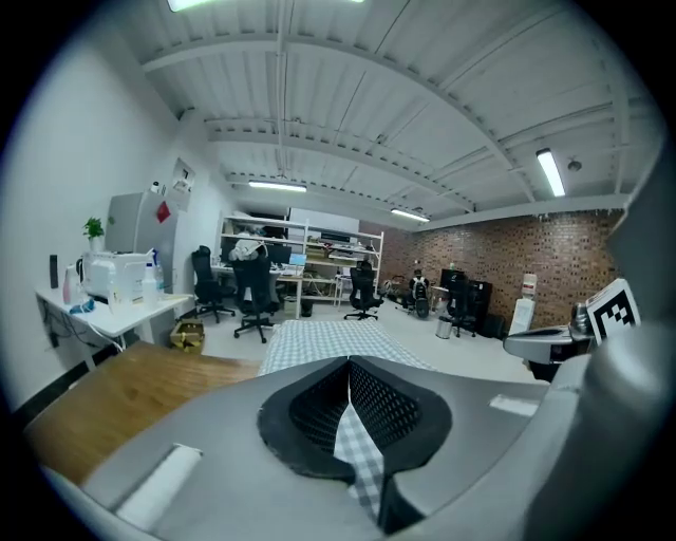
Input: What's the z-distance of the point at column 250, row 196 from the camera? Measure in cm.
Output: 341 centimetres
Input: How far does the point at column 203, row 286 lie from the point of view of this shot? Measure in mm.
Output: 1857 millimetres
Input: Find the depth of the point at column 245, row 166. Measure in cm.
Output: 258 centimetres
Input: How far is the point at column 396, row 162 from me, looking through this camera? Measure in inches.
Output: 88 inches
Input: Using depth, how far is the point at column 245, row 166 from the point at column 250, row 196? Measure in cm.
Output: 92 centimetres
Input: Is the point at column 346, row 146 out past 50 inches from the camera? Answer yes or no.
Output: yes
